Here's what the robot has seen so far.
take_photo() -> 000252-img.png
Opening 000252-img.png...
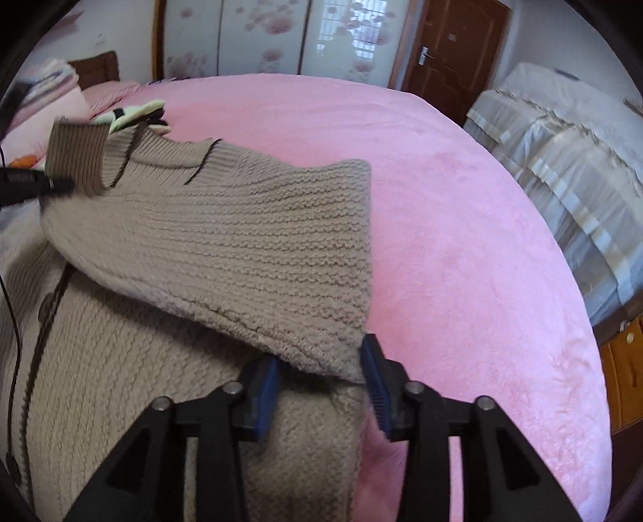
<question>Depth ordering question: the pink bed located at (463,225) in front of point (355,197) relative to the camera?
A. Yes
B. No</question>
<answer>B.</answer>
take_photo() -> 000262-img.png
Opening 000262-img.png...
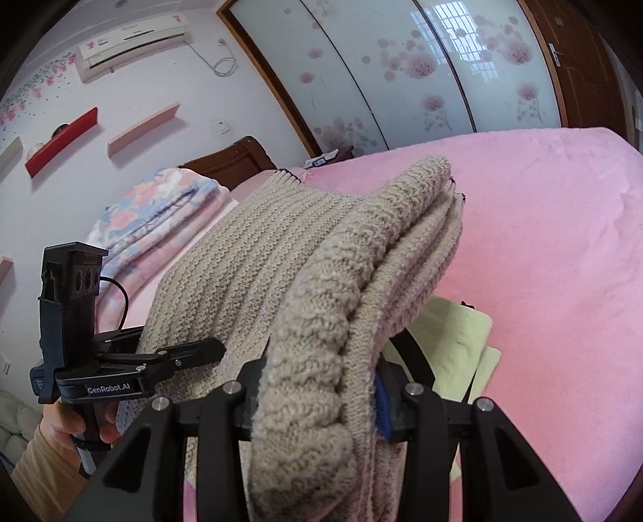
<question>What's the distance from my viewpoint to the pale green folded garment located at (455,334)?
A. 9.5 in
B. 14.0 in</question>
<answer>A.</answer>
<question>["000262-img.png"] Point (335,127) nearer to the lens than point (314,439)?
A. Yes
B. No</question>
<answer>B.</answer>
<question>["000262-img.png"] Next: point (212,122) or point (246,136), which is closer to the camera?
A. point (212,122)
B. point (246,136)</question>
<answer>A.</answer>
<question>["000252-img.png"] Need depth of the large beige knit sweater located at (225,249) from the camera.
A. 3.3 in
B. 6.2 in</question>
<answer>B.</answer>
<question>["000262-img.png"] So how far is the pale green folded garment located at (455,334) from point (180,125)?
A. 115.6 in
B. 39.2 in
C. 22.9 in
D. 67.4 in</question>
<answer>D.</answer>
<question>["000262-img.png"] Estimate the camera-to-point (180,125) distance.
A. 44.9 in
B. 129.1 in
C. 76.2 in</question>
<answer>A.</answer>
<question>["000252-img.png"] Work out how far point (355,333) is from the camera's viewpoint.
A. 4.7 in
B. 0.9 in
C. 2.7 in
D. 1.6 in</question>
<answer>A.</answer>
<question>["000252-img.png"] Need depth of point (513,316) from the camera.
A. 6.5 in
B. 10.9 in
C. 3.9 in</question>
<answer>A.</answer>
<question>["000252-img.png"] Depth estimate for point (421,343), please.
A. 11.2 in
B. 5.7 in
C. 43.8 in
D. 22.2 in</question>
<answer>B.</answer>
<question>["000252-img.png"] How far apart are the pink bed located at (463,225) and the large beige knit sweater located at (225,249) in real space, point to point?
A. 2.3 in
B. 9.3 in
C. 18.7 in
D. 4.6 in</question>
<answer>B.</answer>
